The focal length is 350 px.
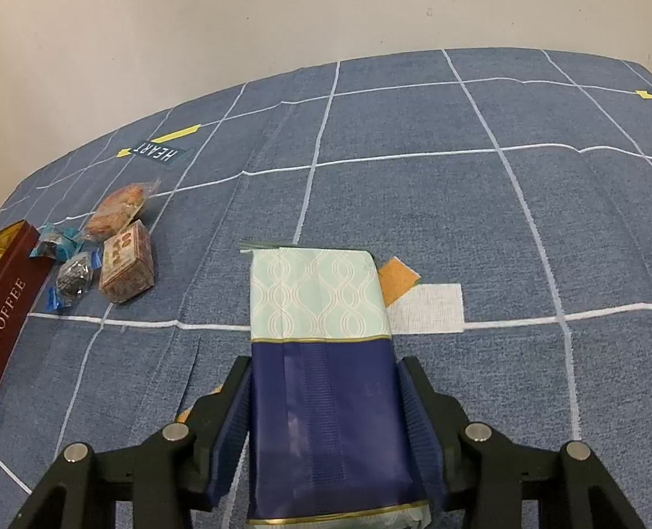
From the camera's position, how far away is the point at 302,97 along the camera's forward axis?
32.8 centimetres

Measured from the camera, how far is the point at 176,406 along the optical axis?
0.14 m

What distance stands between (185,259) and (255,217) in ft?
0.17

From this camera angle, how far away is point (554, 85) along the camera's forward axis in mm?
247

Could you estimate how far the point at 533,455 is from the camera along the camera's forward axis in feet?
0.21

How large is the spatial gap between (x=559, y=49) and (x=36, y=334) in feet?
2.03

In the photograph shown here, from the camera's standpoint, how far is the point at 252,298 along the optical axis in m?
0.13

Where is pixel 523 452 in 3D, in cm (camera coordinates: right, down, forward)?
(4.8, 4.5, 6.6)

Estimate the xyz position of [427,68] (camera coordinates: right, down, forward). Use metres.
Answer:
(0.105, -0.204, 0.314)

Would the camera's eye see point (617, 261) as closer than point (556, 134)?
Yes

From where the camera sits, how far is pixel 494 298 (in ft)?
0.45

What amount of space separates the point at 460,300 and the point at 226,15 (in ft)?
1.41

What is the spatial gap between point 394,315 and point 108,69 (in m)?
0.56

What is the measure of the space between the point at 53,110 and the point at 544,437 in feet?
2.55

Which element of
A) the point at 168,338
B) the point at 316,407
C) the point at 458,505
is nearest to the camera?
the point at 458,505

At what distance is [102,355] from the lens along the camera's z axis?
0.17 meters

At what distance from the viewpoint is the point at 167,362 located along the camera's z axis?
0.16 m

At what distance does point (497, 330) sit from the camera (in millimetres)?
126

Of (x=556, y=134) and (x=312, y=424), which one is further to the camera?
(x=556, y=134)

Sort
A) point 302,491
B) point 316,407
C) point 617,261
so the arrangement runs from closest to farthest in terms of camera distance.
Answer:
point 302,491 < point 316,407 < point 617,261

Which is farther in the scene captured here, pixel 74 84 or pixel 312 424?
pixel 74 84

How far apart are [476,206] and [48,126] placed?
2.427 feet

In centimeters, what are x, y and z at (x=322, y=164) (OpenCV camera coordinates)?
(-0.2, -6.8, 23.4)
